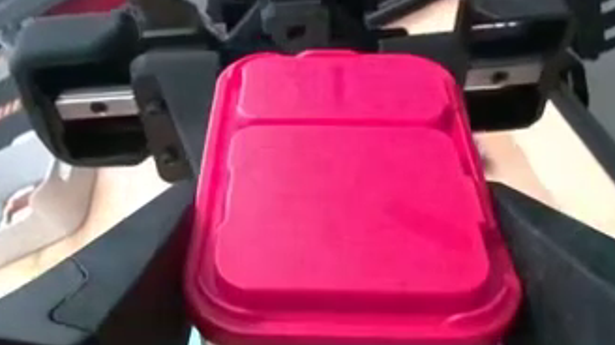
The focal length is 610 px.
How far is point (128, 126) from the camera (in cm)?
22.7
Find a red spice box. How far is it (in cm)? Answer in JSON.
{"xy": [353, 287], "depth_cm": 7.8}
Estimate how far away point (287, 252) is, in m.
0.082
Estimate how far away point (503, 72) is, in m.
0.215
